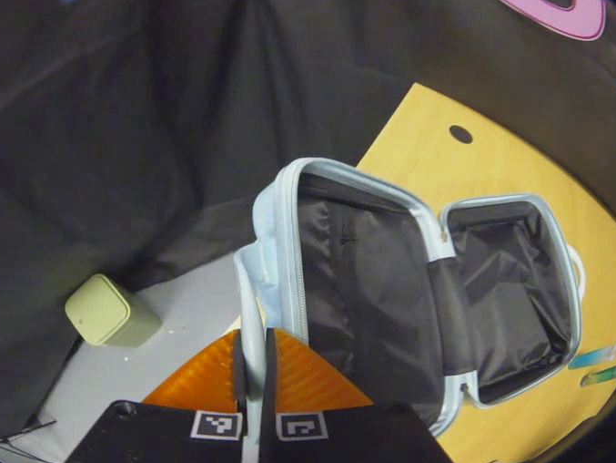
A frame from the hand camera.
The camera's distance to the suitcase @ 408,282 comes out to 0.281 m.
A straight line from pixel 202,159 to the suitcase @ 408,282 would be 0.698 m long.
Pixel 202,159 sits 0.769 m from the camera.
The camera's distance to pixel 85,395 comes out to 0.729 m.
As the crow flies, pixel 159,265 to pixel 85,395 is 0.734 m.
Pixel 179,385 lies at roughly 0.083 m from the camera.
